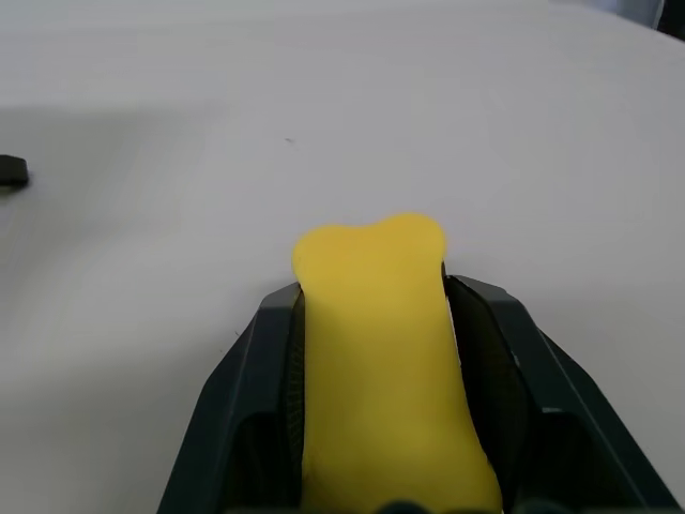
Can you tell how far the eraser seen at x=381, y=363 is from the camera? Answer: Its depth is about 8.1 centimeters.
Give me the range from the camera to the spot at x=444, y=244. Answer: Roughly 10.3 centimeters.
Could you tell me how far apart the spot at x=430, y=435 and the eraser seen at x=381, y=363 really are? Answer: Looks like 1.5 centimeters.
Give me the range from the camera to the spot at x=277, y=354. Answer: Roughly 6.6 centimeters.
